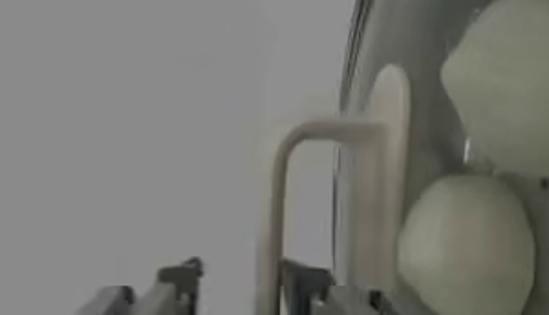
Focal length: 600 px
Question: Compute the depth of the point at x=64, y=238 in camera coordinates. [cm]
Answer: 50.3

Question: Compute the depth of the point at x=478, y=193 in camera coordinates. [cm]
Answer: 29.9

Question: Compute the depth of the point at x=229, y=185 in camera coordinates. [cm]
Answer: 51.0

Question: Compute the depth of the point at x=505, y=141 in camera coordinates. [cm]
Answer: 24.4

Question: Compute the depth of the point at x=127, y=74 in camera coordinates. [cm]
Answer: 49.3

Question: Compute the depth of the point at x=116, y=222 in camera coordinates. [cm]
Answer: 50.5

